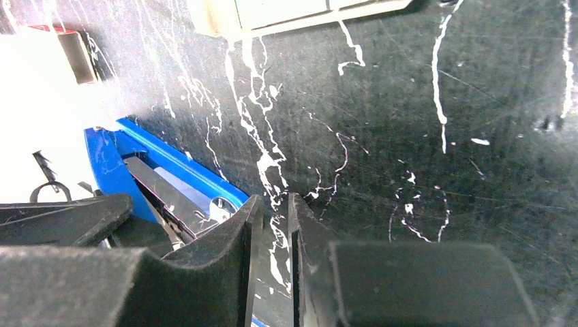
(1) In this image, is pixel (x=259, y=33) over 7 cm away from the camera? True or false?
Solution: true
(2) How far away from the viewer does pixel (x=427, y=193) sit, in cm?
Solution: It's roughly 11 cm from the lens.
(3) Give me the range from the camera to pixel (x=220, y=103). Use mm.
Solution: 155 mm or so.
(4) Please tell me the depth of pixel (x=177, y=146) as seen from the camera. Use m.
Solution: It's 0.21 m away.
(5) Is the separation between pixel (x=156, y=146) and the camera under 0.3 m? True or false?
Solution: true
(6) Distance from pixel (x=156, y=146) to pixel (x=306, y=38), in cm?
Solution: Close to 15 cm.
